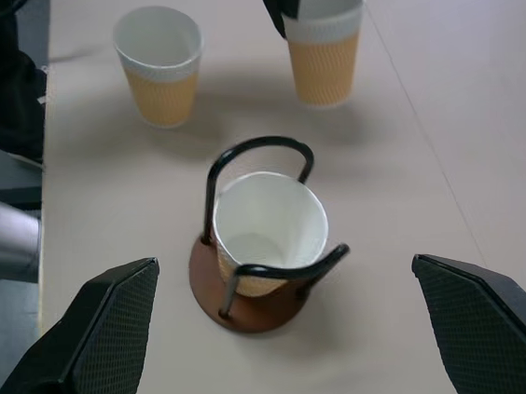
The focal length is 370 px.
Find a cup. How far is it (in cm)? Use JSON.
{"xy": [322, 36], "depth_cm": 30.4}
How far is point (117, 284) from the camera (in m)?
0.08
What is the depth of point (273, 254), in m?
0.32
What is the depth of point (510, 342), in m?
0.07
